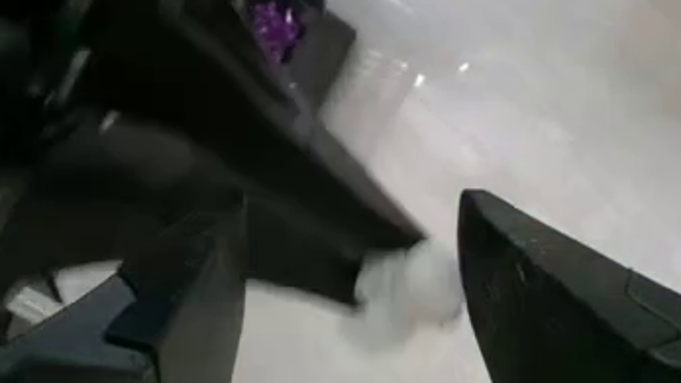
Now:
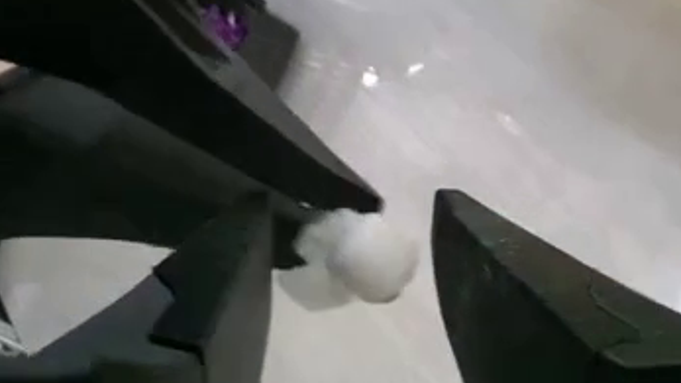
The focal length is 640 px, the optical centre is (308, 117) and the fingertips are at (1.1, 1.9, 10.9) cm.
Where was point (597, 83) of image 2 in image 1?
[653, 89]
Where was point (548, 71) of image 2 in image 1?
[604, 76]
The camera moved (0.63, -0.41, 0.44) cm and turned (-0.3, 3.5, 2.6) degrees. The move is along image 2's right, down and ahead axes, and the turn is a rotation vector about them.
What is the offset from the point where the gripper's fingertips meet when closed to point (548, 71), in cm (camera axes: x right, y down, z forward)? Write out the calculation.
In image 1: (604, 76)
Lens distortion: small
Corrected for the turn = (604, 76) rotated by (0.3, -3.5, -2.6) degrees = (556, 62)
Disparity in y = 62 - 71 = -9 px, too small to triangulate
Estimated depth ≈ 29.6 cm
Right of the camera = (x - centre x) × depth / focal length = (548 - 308) × 29.6 / 640 = 11.1 cm
Down from the camera = (y - centre y) × depth / focal length = (71 - 117) × 29.6 / 640 = -2.1 cm
Offset = (right, down, depth) - fingertips = (11.1, -2.1, 29.6) - (1.1, 1.9, 10.9) = (10.0, -4.0, 18.7) cm
Between the fingers? no
